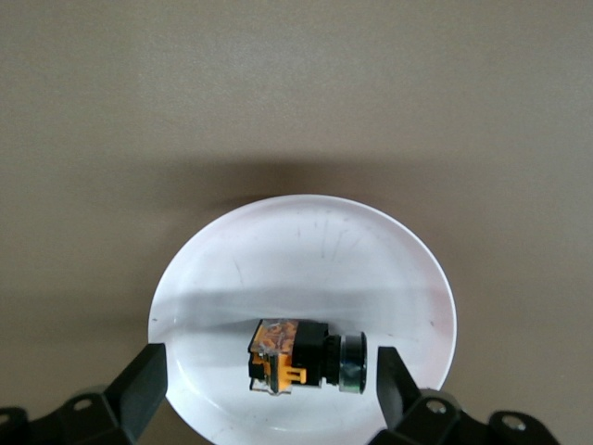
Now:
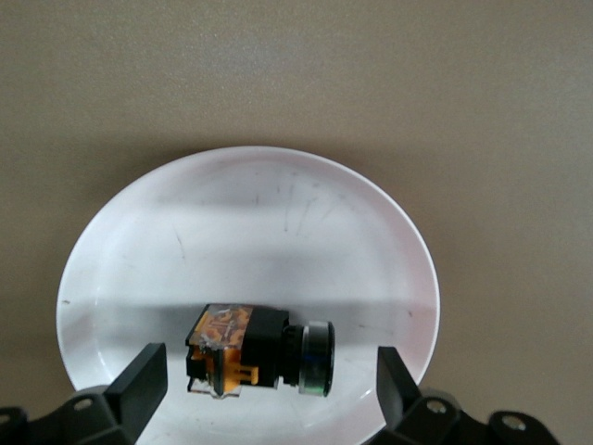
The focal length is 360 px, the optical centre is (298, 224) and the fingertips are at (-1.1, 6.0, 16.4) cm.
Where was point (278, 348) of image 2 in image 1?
[321, 354]
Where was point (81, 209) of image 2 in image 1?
[162, 246]
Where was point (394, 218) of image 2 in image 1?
[412, 245]
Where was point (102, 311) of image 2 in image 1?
[179, 326]
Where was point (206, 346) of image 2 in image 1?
[264, 352]
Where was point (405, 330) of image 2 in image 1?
[428, 338]
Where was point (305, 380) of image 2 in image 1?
[344, 380]
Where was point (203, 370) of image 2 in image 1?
[262, 372]
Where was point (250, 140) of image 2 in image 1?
[291, 190]
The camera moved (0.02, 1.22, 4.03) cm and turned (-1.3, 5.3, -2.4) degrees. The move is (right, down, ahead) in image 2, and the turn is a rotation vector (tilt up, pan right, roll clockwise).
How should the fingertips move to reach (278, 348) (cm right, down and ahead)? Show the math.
In image 1: (321, 354)
Lens distortion: small
With the camera's turn undone = (321, 354) rotated by (1.3, -5.3, 2.4) degrees = (282, 345)
Parallax in x = 282 - 278 = 4 px, too small to triangulate
Estimated depth ≈ 16.1 cm
Right of the camera = (x - centre x) * depth / focal length = (278 - 298) * 16.1 / 360 = -0.9 cm
Down from the camera = (y - centre y) * depth / focal length = (348 - 224) * 16.1 / 360 = 5.5 cm
Offset = (right, down, depth) - fingertips = (-0.9, 5.5, 16.1) - (-1.1, 6.0, 16.4) = (0.2, -0.5, -0.3) cm
Is that point where the fingertips would close? yes
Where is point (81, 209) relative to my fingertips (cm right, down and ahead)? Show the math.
In image 1: (162, 246)
Lens distortion: small
With the camera's turn undone = (162, 246) rotated by (1.3, -5.3, 2.4) degrees = (122, 232)
Parallax in x = 122 - 81 = 41 px
Pixels from centre = 122 - 298 = -176 px
Depth = (focal length * move right - pixels from centre * move ahead) / parallax = (360 * 0.02 - (-176) * 4.03) / 41 = (7.2 - (-709.28)) / 41 = 716.48 / 41 = 17.5 cm
Right of the camera ≈ -10.7 cm
Down from the camera ≈ -0.7 cm
Offset = (right, down, depth) - fingertips = (-10.7, -0.7, 17.5) - (-1.1, 6.0, 16.4) = (-9.6, -6.7, 1.1) cm
Is that point where the fingertips would close? no
